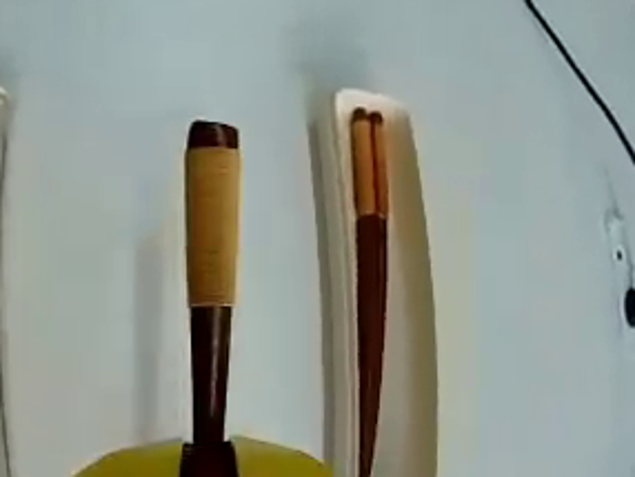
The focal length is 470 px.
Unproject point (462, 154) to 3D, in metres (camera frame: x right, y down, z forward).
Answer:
(0.102, -0.056, 0.310)

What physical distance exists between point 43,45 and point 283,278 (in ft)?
0.56

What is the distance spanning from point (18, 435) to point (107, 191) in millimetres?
118

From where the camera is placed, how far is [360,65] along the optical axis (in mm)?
287

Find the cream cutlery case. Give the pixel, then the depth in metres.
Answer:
(405, 358), 0.234 metres

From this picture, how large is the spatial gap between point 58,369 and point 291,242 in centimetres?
12.5

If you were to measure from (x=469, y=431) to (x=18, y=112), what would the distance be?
30.7 centimetres

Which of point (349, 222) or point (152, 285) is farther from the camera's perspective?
point (349, 222)

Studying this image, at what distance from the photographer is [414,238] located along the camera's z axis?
0.25 m

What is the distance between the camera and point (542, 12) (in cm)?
45.6

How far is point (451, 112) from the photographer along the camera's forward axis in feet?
1.04

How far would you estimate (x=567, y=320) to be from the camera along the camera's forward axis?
13.07 inches

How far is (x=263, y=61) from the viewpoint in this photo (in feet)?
0.83

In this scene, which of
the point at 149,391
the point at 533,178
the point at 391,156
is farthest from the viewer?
the point at 533,178

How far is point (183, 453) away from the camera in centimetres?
9.4

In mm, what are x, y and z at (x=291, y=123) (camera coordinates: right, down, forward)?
(-13, -63, 251)

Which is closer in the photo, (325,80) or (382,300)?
(382,300)

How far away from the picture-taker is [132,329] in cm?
18.8

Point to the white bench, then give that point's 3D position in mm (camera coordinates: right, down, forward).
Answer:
(107, 3), at (-110, -133, 218)
